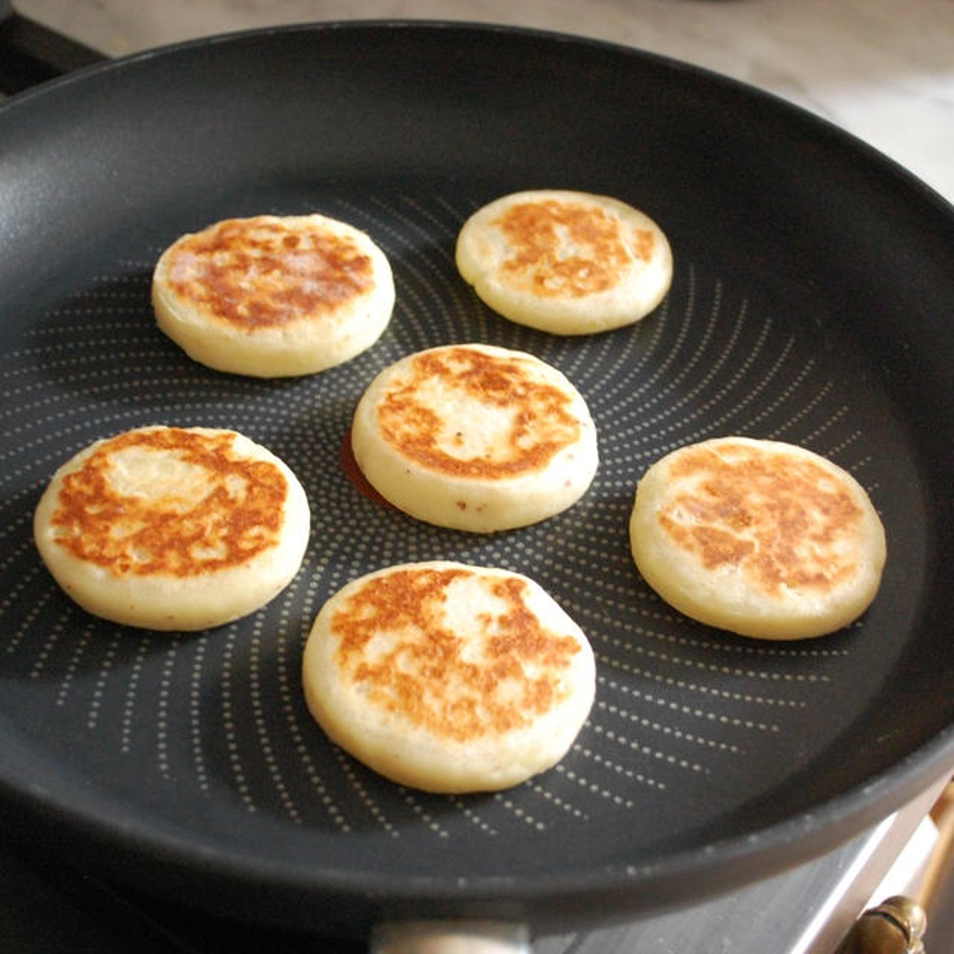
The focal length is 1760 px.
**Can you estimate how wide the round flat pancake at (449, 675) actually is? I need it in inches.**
around 2.5 inches

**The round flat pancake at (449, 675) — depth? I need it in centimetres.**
around 38.7 centimetres

